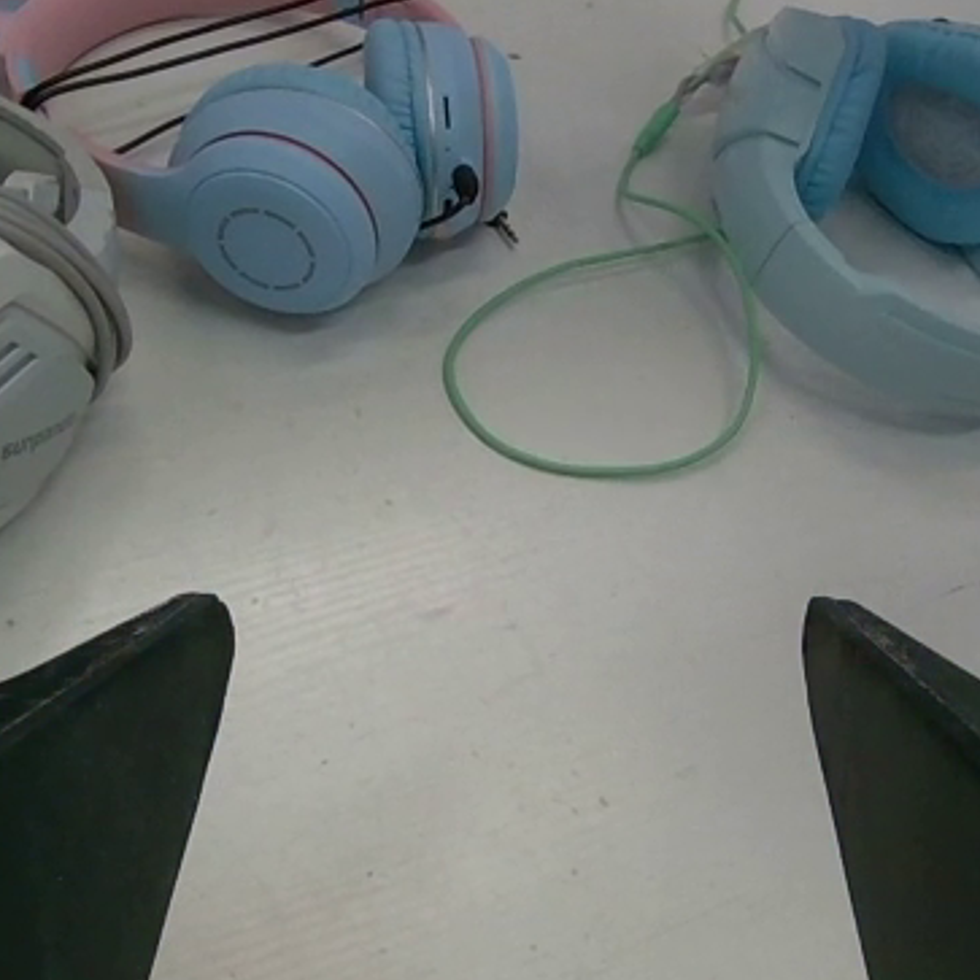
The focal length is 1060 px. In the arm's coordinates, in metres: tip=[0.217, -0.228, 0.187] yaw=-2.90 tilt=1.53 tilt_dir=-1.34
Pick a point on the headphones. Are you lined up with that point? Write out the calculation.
Headphones: pixel (894, 357)
Spot straight below the gripper: (345, 937)
Gap right in the image ~ 0.177 m
Gap up in the image ~ 0.212 m
Image right, in the arm's axes = (cos(yaw), sin(yaw)) = (cos(-2.90), sin(-2.90)) = (-0.971, -0.239)
Image up, in the arm's axes = (-sin(yaw), cos(yaw)) = (0.239, -0.971)
Move = gap right * image right + gap up * image up = 0.177 * (-0.971, -0.239) + 0.212 * (0.239, -0.971) = (-0.121, -0.248) m
Goal = tip + move = (0.217, -0.228) + (-0.121, -0.248) = (0.096, -0.476) m
Length of the move = sqrt((-0.121)**2 + (-0.248)**2) = 0.276 m
Lined up (within 0.02 m)? 0.276 >= 0.02, so no
